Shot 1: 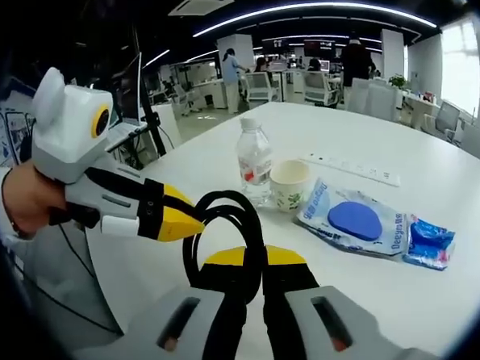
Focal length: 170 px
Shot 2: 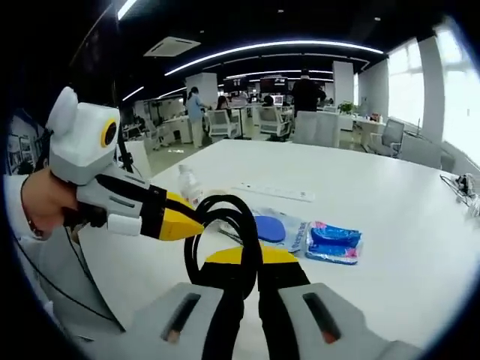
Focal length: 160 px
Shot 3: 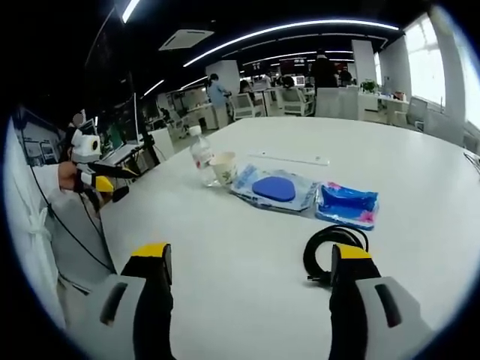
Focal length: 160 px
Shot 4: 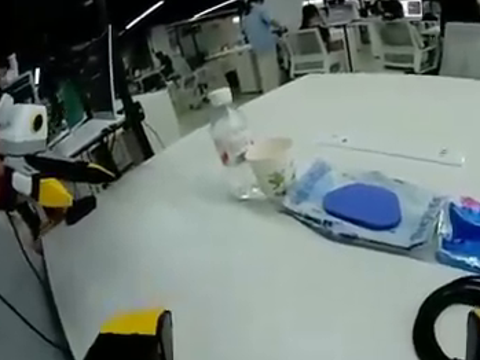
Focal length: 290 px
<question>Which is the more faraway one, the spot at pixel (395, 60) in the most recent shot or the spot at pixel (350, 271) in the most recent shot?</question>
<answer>spot at pixel (395, 60) in the most recent shot</answer>
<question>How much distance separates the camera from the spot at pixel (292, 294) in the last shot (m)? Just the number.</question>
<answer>0.29</answer>
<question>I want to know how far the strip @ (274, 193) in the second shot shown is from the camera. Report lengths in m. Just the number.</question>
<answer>0.53</answer>
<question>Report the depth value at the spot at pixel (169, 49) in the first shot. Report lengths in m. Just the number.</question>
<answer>3.92</answer>
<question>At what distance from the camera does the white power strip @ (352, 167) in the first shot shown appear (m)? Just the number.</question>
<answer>0.38</answer>
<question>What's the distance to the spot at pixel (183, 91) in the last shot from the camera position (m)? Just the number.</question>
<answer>4.87</answer>
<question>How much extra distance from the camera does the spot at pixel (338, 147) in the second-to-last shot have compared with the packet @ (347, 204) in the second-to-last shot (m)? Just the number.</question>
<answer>0.24</answer>
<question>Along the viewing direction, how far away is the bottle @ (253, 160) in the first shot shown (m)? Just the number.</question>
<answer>0.27</answer>
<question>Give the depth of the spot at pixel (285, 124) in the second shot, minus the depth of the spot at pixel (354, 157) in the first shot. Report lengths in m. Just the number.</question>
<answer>2.36</answer>
